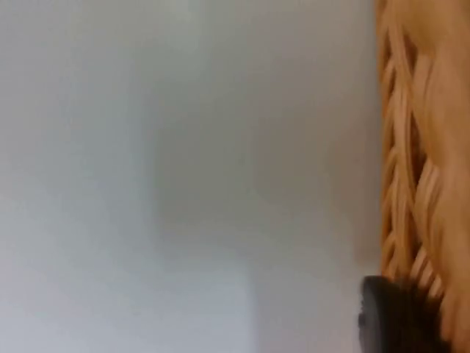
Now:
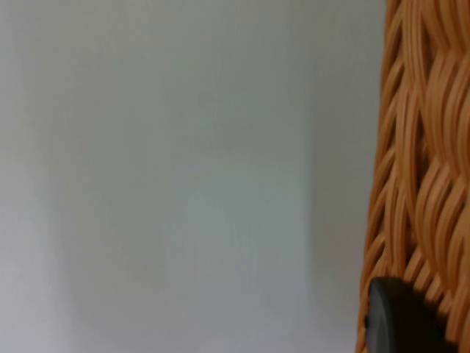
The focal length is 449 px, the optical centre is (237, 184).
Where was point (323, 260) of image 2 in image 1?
out of view
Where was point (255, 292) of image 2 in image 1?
out of view
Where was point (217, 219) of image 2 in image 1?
out of view
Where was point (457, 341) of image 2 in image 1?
on the gripper
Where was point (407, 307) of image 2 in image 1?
on the gripper
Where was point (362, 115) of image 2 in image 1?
out of view
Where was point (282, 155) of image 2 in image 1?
out of view
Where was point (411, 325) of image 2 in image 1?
on the gripper
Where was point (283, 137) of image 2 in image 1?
out of view
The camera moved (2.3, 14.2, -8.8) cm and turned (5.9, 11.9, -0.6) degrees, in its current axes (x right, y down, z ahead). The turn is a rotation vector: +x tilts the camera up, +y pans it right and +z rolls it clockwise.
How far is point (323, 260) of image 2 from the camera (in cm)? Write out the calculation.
Match in image 1: out of view, so can't triangulate
Depth ≈ 29.7 cm
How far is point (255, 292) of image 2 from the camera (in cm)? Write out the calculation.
Match in image 1: out of view, so can't triangulate
Depth ≈ 28.1 cm
